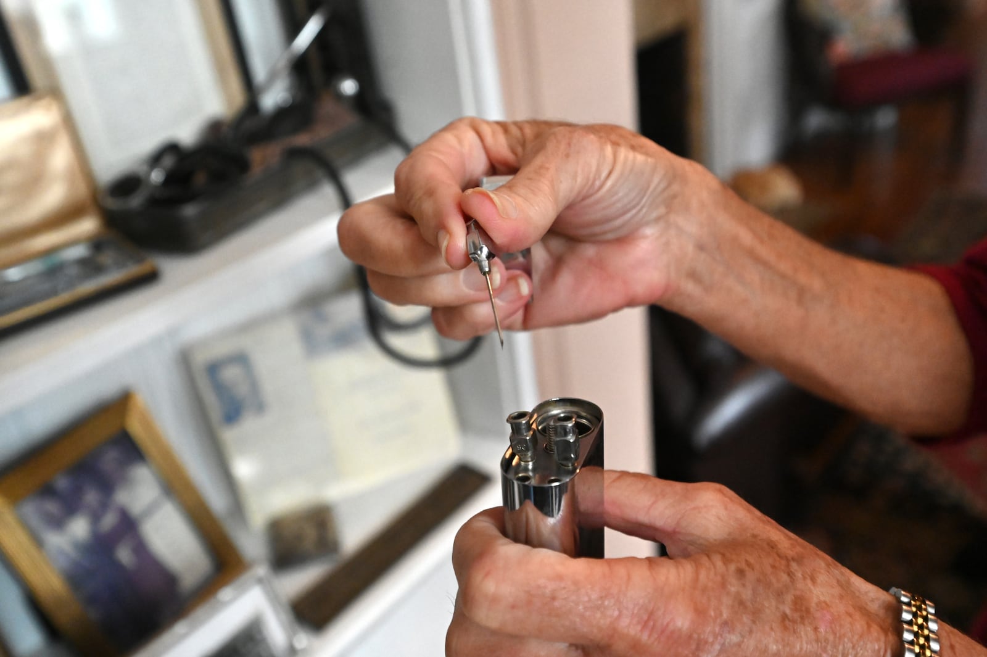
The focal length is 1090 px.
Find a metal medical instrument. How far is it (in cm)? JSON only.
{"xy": [488, 255], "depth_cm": 42.5}
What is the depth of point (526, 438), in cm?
38.9
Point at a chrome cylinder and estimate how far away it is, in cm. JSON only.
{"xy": [554, 475], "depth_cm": 38.9}
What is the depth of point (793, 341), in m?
0.602
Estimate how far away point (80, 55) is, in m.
0.584
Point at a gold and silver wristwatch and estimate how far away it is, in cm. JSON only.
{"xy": [918, 625], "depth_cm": 42.5}
